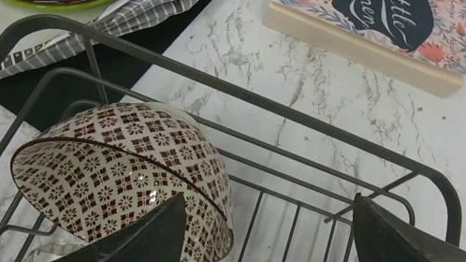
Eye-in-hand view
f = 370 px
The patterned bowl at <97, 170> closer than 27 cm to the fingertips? yep
